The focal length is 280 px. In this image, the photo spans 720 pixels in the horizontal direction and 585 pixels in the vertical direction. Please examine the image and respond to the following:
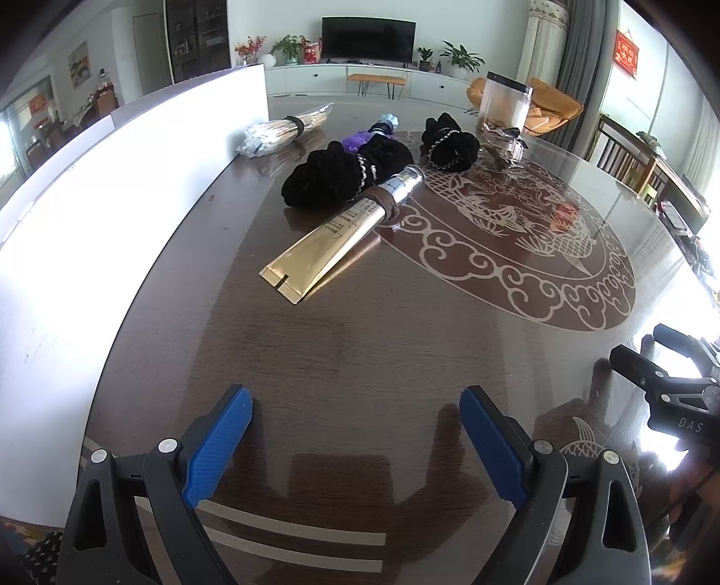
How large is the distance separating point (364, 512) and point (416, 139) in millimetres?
373

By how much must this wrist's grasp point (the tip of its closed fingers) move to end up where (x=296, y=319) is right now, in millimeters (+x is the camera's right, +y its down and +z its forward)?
(-29, -31, 12)

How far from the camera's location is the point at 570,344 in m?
0.138

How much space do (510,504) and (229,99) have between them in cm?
38.4

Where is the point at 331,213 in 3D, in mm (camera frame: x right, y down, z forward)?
(-15, -72, 193)

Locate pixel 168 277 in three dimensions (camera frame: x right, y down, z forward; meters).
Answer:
(-0.125, -0.023, 0.157)

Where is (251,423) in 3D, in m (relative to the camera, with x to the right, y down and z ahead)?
(-0.045, 0.050, 0.111)

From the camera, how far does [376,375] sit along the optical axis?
0.127m

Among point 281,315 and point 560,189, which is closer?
point 281,315

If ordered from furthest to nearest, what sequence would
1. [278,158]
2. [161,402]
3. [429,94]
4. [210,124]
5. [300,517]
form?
[429,94] > [278,158] > [210,124] > [161,402] > [300,517]

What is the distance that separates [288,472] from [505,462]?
0.275 feet

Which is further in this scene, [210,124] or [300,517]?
[210,124]

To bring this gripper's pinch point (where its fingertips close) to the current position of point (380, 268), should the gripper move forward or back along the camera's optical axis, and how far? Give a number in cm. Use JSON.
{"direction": "forward", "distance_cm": 3.4}

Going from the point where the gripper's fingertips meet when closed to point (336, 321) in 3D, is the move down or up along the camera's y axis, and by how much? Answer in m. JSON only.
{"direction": "up", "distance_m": 0.030}

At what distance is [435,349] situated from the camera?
0.136m

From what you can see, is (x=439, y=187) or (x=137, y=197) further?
(x=439, y=187)

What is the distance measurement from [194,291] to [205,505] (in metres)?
0.121

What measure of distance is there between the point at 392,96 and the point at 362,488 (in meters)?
2.884

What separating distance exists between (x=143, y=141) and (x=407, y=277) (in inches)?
7.76

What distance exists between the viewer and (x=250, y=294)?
15.1 centimetres

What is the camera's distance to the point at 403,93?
200.7 cm

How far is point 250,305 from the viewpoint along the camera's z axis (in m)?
0.146

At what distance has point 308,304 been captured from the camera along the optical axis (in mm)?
148

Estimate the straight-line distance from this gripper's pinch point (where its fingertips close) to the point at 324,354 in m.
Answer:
0.020

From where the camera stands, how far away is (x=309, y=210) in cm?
19.6

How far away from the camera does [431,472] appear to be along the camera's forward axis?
0.102 meters

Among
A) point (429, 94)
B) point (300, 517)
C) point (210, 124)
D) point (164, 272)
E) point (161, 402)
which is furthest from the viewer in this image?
point (429, 94)
